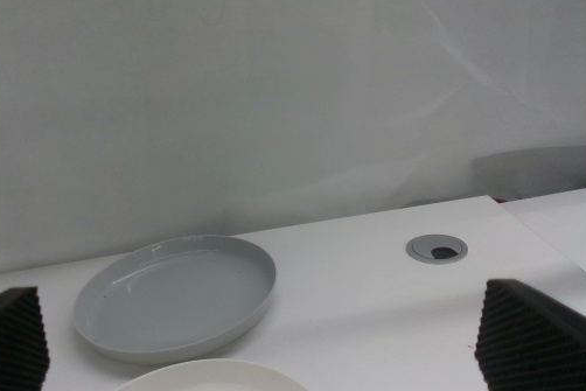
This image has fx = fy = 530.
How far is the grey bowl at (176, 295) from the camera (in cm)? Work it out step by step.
Actual span ≈ 18.2 cm
Edge pixels: (74, 322), (276, 278)
Apparent span = √((276 − 74)² + (322 − 278)²) = 207 px
Depth = focal length × actual span ÷ apparent span = 530 × 18.2 ÷ 207 = 46.6 cm
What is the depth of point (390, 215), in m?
0.620
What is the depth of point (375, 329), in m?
0.420
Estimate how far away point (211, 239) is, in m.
0.578
